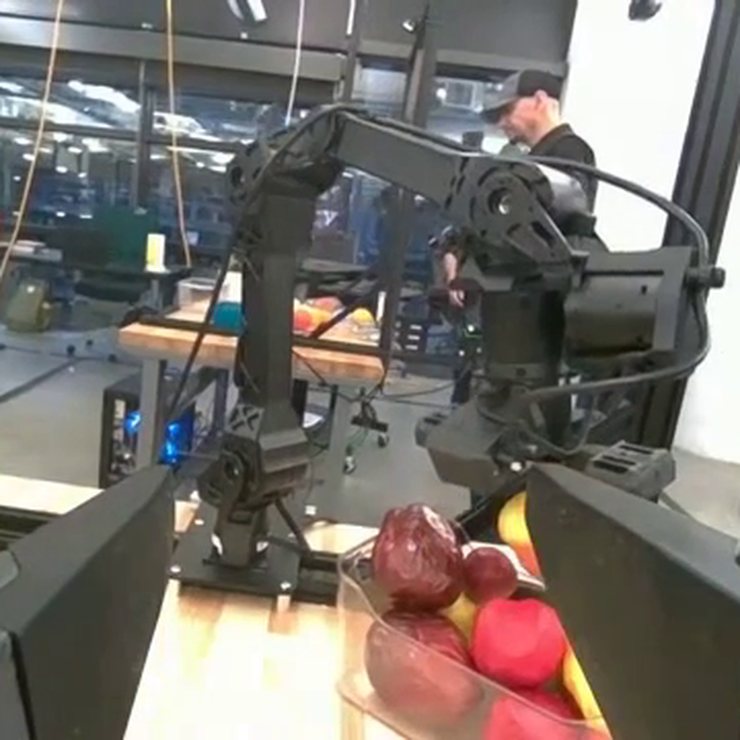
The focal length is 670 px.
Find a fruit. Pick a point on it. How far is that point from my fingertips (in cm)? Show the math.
Where the fingertips would meet: pixel (361, 492), depth ≈ 11.0 cm
Fruit: pixel (416, 564), depth ≈ 52.3 cm
Forward = object depth − fingertip depth = 52.3 − 11.0 = 41.3 cm
Right of the fingertips ≈ 8.1 cm
Down from the fingertips ≈ 12.9 cm
Total distance = √(forward² + right² + down²) = √(41.3² + 8.1² + 12.9²) = 44.0 cm
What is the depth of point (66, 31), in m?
4.363
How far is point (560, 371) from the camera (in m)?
0.435
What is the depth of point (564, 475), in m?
0.099
